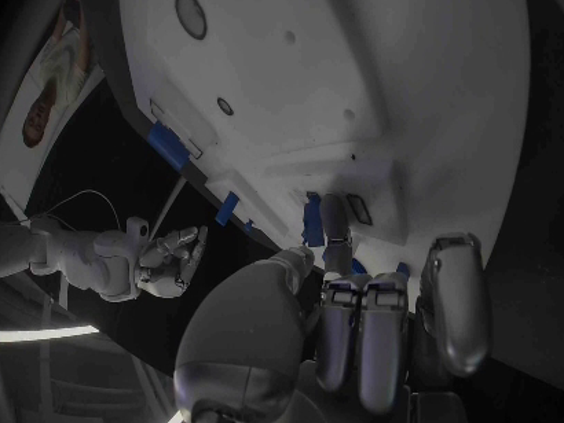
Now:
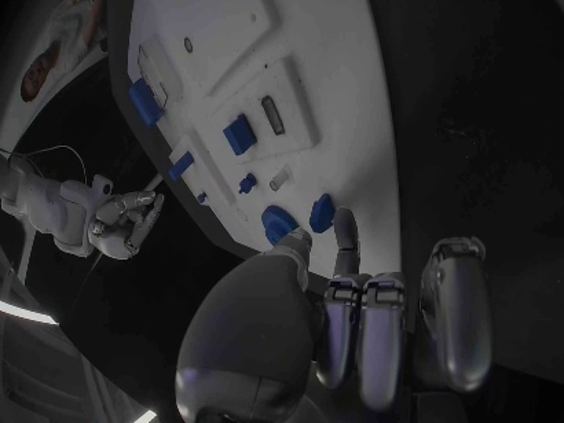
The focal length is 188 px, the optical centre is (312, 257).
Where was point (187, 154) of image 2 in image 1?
[231, 195]
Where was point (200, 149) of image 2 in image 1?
[245, 189]
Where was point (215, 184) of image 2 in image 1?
[265, 219]
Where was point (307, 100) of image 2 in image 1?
[402, 204]
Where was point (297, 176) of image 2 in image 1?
[372, 242]
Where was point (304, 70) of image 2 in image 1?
[407, 181]
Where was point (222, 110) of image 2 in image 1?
[282, 178]
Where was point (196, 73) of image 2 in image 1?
[239, 136]
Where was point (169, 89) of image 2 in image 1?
[202, 143]
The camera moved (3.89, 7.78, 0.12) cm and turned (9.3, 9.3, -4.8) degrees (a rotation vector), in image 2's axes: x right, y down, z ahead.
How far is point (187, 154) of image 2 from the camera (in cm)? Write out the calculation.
Match in image 1: (231, 195)
Lens distortion: too large to triangulate
Estimated depth ≈ 21.8 cm
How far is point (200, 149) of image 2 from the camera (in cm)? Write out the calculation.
Match in image 1: (245, 189)
Lens distortion: too large to triangulate
Estimated depth ≈ 21.0 cm
